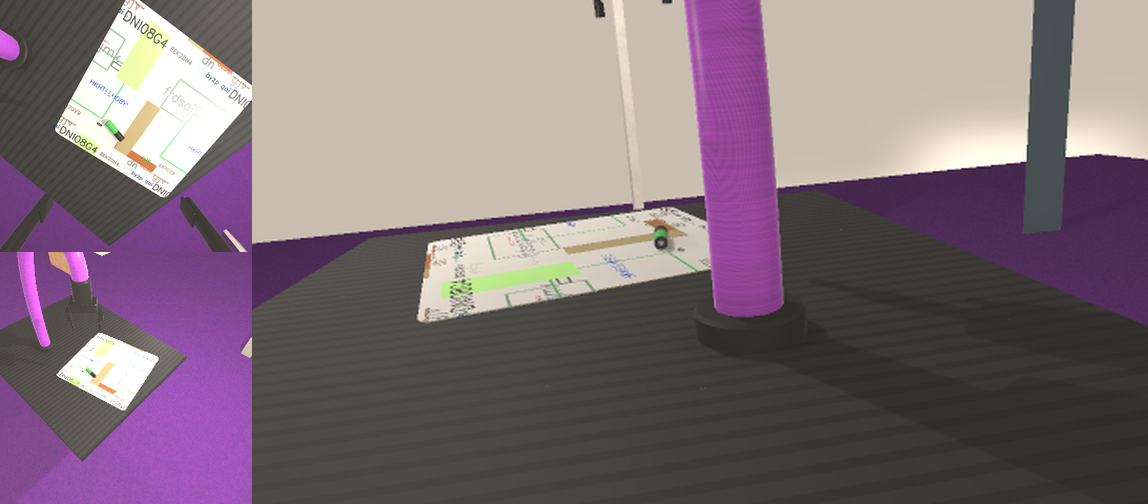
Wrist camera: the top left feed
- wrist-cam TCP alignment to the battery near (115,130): Left: 0.004 m; up: 0.006 m.
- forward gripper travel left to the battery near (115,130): 0.268 m.
